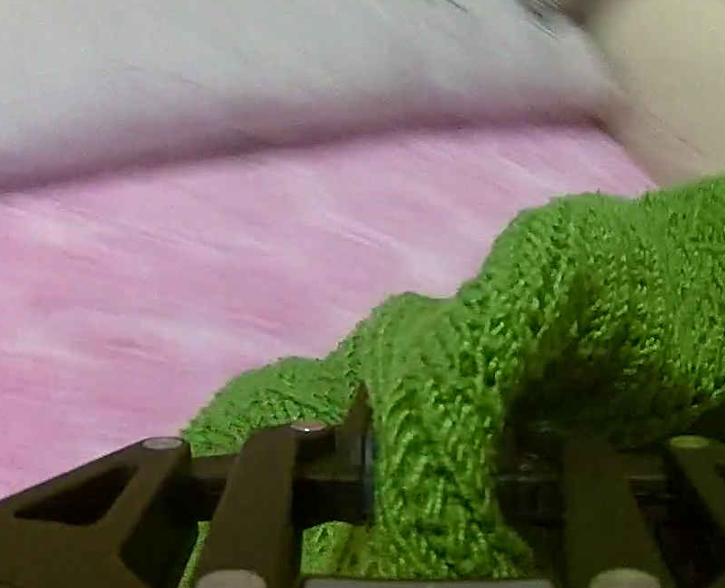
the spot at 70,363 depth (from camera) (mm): 565
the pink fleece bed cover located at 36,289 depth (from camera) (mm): 613
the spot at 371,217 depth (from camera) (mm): 756
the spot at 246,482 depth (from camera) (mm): 89
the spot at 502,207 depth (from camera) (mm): 805
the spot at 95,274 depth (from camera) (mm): 640
